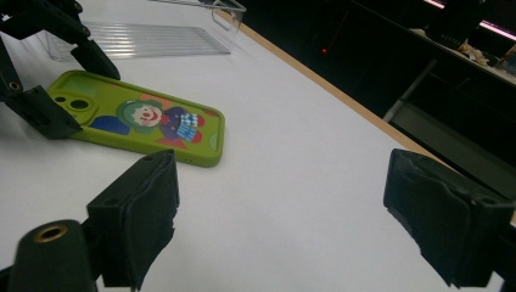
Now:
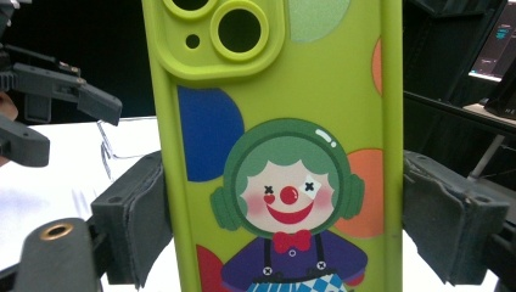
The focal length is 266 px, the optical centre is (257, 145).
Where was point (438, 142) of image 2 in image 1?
[381, 67]
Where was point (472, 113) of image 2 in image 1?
[414, 34]
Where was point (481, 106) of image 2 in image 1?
[423, 31]
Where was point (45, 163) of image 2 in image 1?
out of view
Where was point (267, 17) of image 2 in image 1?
out of view
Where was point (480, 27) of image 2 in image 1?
out of view
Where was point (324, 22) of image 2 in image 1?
out of view
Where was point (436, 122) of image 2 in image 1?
[383, 46]
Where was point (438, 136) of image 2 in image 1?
[382, 61]
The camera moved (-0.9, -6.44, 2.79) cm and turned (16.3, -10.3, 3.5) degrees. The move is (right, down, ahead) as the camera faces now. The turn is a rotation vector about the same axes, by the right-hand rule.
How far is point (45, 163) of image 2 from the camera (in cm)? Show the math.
Same point in image 1: out of view, so can't triangulate
Estimated depth ≈ 16.9 cm
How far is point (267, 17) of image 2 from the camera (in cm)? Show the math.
Same point in image 1: out of view, so can't triangulate
Estimated depth ≈ 7.1 cm
